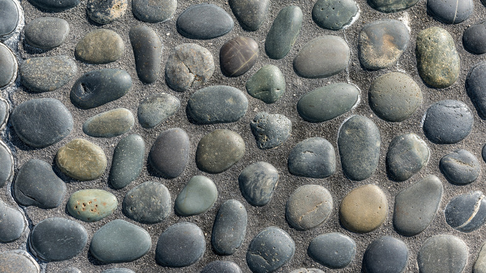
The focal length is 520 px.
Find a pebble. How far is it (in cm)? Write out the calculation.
Location: (359, 147)
Edge pixels: (358, 115), (359, 180)
Size in the image = √((359 - 358)² + (180 - 115)²) = 65 px
Physical size ≈ 6.4 cm
Distance = focal length × physical size / size in the image = 520 × 6.4 / 65 = 51.2 cm
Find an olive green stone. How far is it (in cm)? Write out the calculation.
Location: (91, 204)
Edge pixels: (67, 206), (118, 202)
Size in the image = √((118 - 67)² + (206 - 202)²) = 51 px
Physical size ≈ 5.0 cm
Distance = focal length × physical size / size in the image = 520 × 5.0 / 51 = 51.0 cm
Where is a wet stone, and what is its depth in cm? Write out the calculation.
Location: (119, 242)
Edge pixels: (90, 245), (151, 239)
Size in the image = √((151 - 90)² + (245 - 239)²) = 61 px
Physical size ≈ 6.1 cm
Distance = focal length × physical size / size in the image = 520 × 6.1 / 61 = 52.0 cm
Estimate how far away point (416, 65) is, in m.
0.525
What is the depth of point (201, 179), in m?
0.518
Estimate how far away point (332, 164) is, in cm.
51.7
